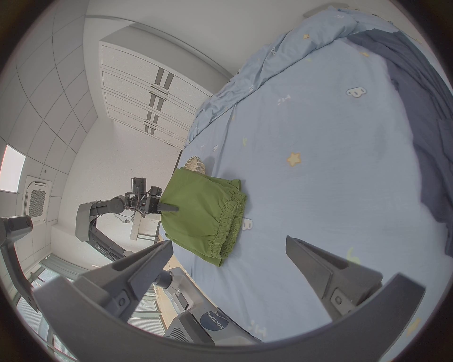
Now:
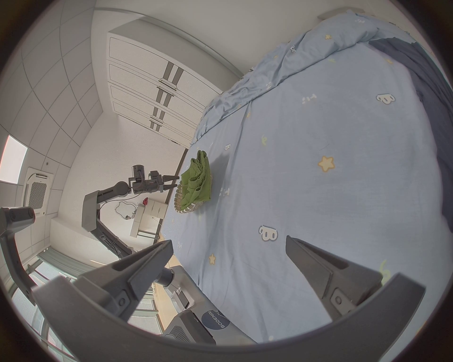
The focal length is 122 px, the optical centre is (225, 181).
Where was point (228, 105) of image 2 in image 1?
[216, 108]
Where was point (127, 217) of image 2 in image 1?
[126, 221]
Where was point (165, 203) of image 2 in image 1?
hidden
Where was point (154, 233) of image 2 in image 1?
[154, 235]
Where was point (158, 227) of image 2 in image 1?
[157, 229]
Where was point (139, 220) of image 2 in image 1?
[138, 223]
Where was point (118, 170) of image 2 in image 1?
[116, 174]
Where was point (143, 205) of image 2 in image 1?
hidden
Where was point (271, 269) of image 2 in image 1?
[248, 255]
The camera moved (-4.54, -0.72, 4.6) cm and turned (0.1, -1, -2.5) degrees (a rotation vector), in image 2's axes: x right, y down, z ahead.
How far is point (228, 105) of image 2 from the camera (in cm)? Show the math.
Same point in image 1: (216, 108)
Lens distortion: too large to triangulate
Depth ~ 72.9 cm
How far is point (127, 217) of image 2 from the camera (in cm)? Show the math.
Same point in image 1: (126, 221)
Lens distortion: too large to triangulate
Depth ~ 255.7 cm
